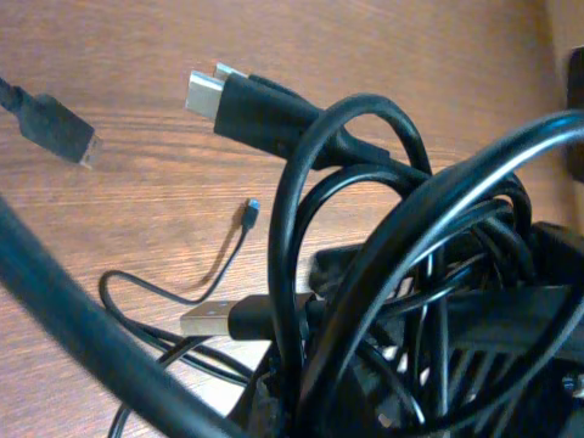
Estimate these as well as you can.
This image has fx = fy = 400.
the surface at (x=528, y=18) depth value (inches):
28.1
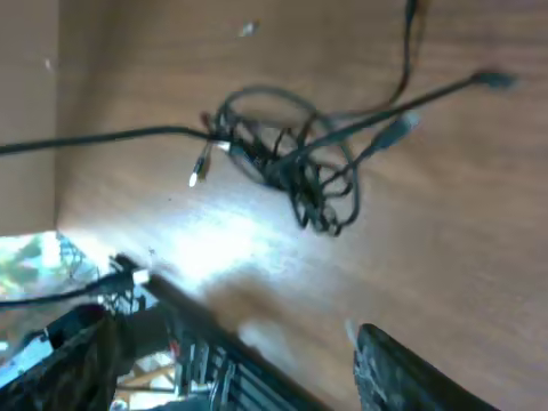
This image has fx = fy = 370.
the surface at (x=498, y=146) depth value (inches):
10.4
